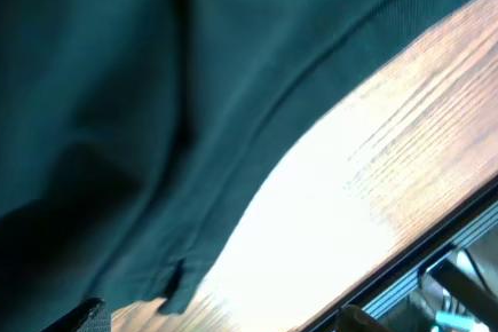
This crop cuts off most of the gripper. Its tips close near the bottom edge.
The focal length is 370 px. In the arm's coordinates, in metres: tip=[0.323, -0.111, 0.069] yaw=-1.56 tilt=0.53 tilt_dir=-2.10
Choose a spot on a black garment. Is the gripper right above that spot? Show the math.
Black garment: pixel (89, 107)
Spot straight below the gripper: (146, 178)
Gap right in the picture ≈ -0.012 m
Gap up in the picture ≈ 0.025 m
Picture right, in the arm's axes = (cos(yaw), sin(yaw)) = (cos(-1.56), sin(-1.56)) = (0.011, -1.000)
Picture up, in the arm's axes = (-sin(yaw), cos(yaw)) = (1.000, 0.011)
Move = gap right × picture right + gap up × picture up = -0.012 × (0.011, -1.000) + 0.025 × (1.000, 0.011) = (0.025, 0.012) m
New position = tip + move = (0.323, -0.111) + (0.025, 0.012) = (0.348, -0.099) m
Length of the move = √(0.025² + 0.012²) = 0.028 m
Lined up (within 0.02 m)? 0.028 ≥ 0.02, so no
